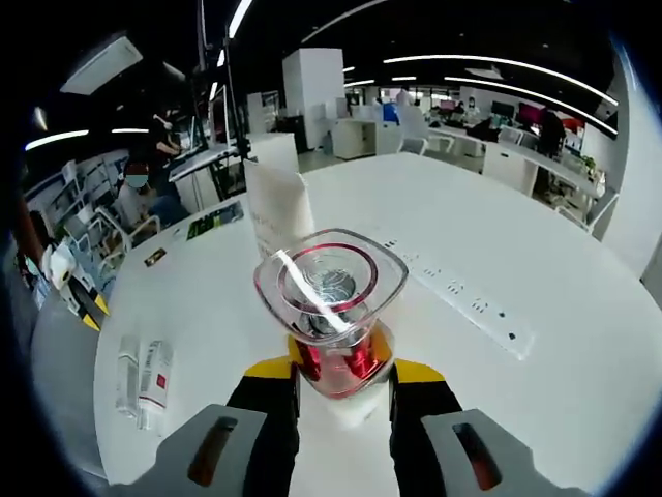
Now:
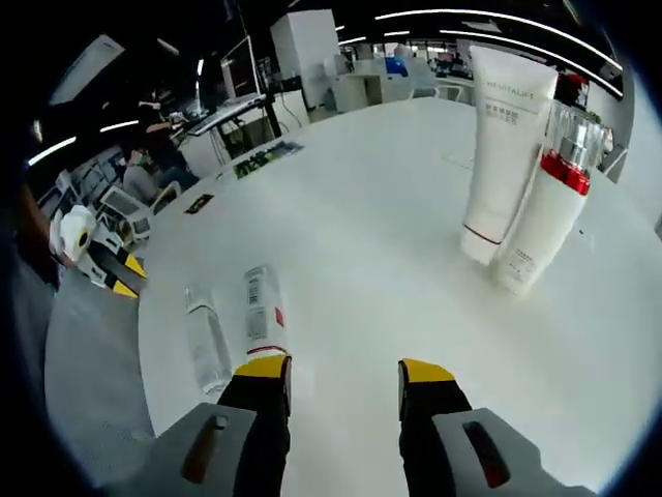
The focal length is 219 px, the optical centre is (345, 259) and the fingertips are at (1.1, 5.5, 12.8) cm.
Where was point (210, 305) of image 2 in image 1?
[133, 356]
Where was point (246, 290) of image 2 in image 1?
[146, 355]
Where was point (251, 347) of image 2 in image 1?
[140, 395]
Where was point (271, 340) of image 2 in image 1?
[150, 395]
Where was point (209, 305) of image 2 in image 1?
[132, 356]
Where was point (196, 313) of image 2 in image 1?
[122, 359]
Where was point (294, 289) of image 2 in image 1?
[187, 360]
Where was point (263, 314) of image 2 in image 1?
[149, 376]
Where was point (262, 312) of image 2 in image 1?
[149, 374]
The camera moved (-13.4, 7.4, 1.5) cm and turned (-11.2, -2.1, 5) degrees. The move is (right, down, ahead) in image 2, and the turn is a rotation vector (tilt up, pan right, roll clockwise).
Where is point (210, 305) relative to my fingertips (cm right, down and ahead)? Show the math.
Same point in image 1: (133, 356)
Lens distortion: too large to triangulate
Estimated depth ≈ 18.2 cm
Right of the camera ≈ -13.2 cm
Down from the camera ≈ 4.5 cm
From the fingertips = (right, down, depth) − fingertips = (-13.2, 4.5, 18.2) − (1.1, 5.5, 12.8) = (-14.3, -1.0, 5.4) cm
Is that point where the fingertips would close? no
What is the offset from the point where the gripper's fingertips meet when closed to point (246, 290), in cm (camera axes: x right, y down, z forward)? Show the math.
Same point in image 1: (146, 355)
Lens distortion: too large to triangulate
Estimated depth ≈ 17.5 cm
Right of the camera ≈ -8.5 cm
Down from the camera ≈ 2.7 cm
From the fingertips = (right, down, depth) − fingertips = (-8.5, 2.7, 17.5) − (1.1, 5.5, 12.8) = (-9.6, -2.8, 4.7) cm
Is that point where the fingertips would close? no
